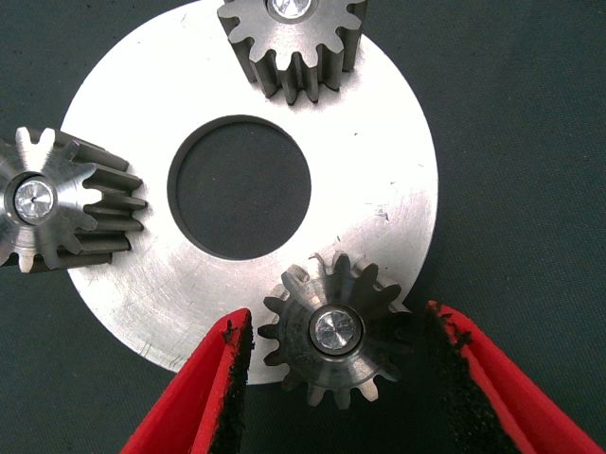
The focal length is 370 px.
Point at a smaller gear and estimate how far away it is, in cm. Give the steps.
Position in the image: (337, 330)
Opposite edges: (327, 390), (344, 254)
Span in pixels = sqrt((344 - 327)^2 + (390 - 254)^2) = 137 px
True span: about 3.6 cm
Depth = focal length * true span / span in pixels = 370 * 3.6 / 137 = 9.7 cm
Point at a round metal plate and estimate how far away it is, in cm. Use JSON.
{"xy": [171, 79], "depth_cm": 13.2}
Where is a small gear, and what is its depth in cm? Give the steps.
Position in the image: (294, 44)
Opposite edges: (235, 52), (356, 52)
Span in pixels = 356 - 235 = 121 px
True span: about 3.8 cm
Depth = focal length * true span / span in pixels = 370 * 3.8 / 121 = 11.6 cm
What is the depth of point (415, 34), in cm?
13.9
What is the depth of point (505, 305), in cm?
13.5
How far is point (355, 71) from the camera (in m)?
0.130
